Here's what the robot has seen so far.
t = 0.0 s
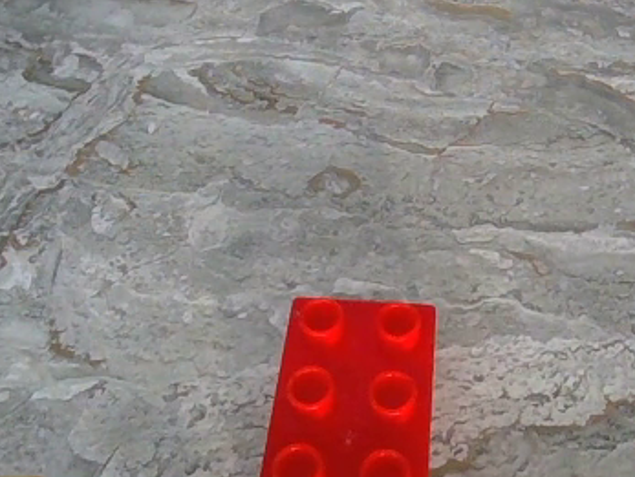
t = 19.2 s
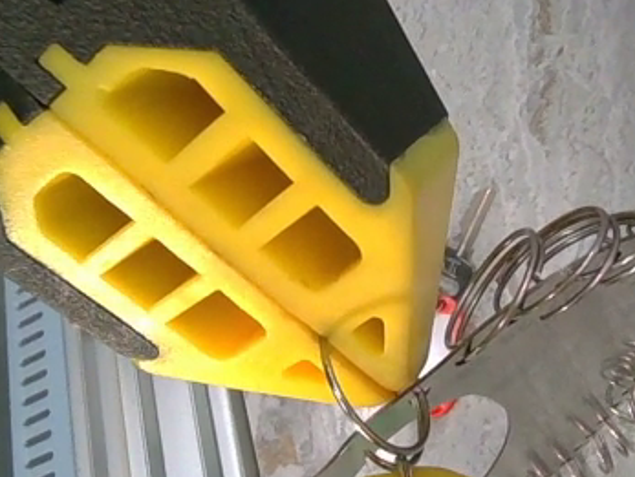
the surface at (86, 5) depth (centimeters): 8
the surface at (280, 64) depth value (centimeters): 8
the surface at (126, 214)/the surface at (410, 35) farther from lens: surface at (410, 35)
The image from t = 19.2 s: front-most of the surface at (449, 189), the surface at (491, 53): surface at (449, 189)
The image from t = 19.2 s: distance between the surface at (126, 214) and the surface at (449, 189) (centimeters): 4
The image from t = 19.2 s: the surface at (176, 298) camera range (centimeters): 10
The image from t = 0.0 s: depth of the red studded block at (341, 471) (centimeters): 13
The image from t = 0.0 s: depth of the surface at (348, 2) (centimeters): 26
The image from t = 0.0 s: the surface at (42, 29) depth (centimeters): 26
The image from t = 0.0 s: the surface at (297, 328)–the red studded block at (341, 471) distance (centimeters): 3
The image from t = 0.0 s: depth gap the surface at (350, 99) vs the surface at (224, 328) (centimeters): 5
